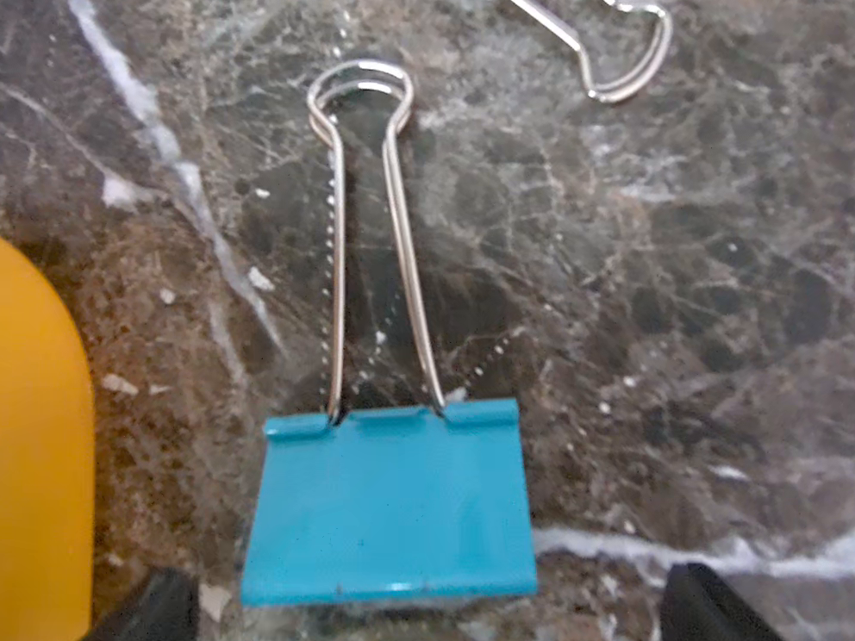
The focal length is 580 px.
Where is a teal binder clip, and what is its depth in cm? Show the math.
Position in the image: (394, 494)
Opposite edges: (367, 59), (389, 600)
Size in the image = sqrt((389 - 367)^2 + (600 - 59)^2) = 541 px
Actual size: about 9.6 cm
Distance from the camera = focal length * actual size / size in the image = 580 * 9.6 / 541 = 10.3 cm
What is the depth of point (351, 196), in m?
0.122
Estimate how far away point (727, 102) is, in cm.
11.7
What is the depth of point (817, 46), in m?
0.115
